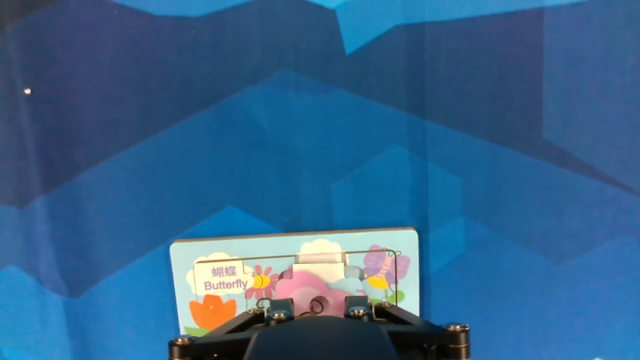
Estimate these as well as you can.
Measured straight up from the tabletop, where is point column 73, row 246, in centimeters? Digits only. 0.0
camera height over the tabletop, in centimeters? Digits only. 25.8
